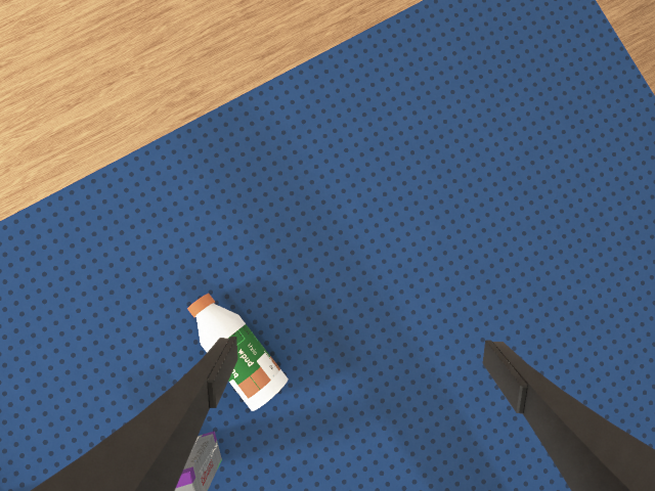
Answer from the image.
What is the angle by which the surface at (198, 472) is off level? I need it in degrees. 90 deg.
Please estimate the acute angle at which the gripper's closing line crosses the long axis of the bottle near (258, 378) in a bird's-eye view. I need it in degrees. 51 deg.
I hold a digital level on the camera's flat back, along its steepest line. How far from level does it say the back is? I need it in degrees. 5 deg.
